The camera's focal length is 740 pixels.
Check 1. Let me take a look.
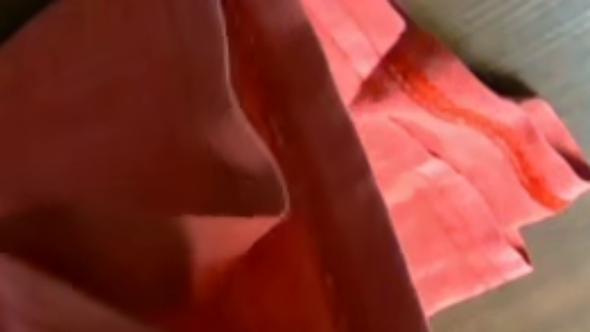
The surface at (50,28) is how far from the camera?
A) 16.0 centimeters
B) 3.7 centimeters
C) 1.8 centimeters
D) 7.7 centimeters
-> A)
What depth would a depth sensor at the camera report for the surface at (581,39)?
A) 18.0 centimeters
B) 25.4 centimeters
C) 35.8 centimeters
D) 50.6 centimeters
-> A)
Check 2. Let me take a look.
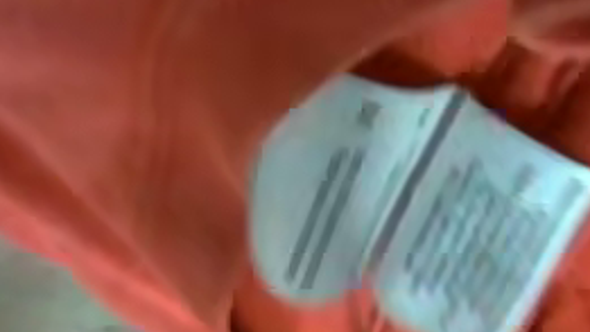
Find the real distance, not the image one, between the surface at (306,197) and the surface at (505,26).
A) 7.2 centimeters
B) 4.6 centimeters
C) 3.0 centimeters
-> B)
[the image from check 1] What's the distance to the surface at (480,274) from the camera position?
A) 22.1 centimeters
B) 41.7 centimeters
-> A)
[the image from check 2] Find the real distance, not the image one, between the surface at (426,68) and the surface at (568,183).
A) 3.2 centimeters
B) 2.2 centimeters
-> A)
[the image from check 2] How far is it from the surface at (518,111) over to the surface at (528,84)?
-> 0.5 centimeters
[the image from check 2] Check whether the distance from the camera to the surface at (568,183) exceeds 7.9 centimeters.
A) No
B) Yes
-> B)
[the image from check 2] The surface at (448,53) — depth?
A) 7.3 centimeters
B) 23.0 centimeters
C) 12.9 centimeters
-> C)
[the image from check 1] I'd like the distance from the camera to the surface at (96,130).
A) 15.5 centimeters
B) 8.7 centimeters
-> A)
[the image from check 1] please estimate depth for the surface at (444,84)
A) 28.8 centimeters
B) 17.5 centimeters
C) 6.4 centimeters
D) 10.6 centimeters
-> B)
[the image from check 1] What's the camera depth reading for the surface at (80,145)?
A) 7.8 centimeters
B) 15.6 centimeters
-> B)
